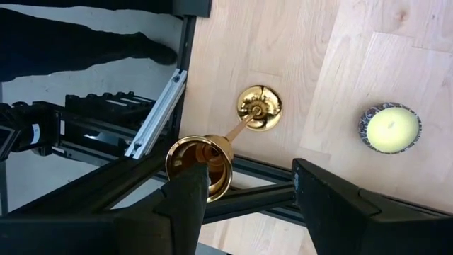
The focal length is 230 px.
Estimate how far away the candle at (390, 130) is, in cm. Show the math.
Physical size ≈ 6.1 cm
Opposite edges: (390, 103), (390, 153)
Size in the image = 153 - 103 = 50 px
Depth = focal length × physical size / size in the image = 230 × 6.1 / 50 = 28.1 cm
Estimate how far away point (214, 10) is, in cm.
32.6
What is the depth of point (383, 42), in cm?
28.2
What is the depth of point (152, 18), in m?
0.879
